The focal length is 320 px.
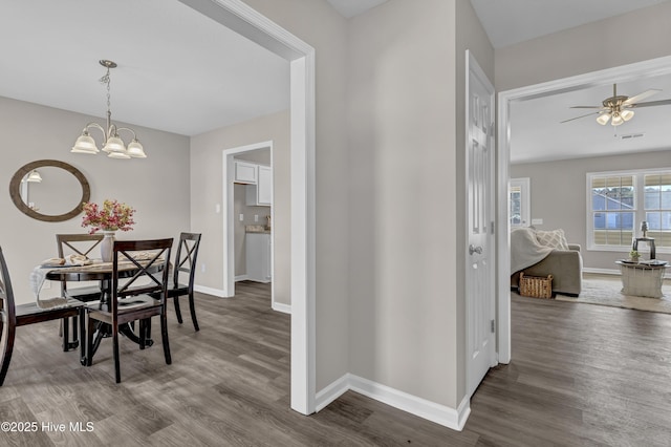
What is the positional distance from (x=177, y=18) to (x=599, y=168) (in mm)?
8577

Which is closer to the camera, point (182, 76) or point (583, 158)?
point (182, 76)

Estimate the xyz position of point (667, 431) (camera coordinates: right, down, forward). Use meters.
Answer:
(1.79, 1.12, 1.72)

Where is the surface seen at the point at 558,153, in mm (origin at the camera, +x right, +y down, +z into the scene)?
(4831, -1512, 6914)

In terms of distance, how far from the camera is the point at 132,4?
2096 millimetres

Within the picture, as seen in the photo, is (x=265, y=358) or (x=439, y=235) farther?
(x=265, y=358)

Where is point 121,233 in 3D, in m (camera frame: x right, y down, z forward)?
(-3.09, 0.14, 4.60)

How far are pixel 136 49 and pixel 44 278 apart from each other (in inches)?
77.8

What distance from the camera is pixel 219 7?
1.44m

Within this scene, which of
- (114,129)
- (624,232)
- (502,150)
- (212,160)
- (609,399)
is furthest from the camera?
(624,232)

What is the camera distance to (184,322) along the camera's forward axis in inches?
142

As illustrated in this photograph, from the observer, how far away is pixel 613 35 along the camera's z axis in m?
2.22

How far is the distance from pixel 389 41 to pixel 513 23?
102 centimetres

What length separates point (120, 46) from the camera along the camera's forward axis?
102 inches

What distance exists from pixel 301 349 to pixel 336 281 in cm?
48

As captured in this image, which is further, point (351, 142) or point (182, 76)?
point (182, 76)

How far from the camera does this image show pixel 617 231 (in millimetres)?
7023

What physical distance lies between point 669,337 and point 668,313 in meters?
1.18

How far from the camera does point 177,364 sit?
101 inches

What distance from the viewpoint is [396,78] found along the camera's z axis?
6.54 feet

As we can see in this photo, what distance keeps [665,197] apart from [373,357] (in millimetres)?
8004

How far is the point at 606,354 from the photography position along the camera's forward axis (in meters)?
2.73

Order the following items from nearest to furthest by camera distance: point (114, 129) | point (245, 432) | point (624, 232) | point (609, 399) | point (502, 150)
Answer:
point (245, 432)
point (609, 399)
point (502, 150)
point (114, 129)
point (624, 232)
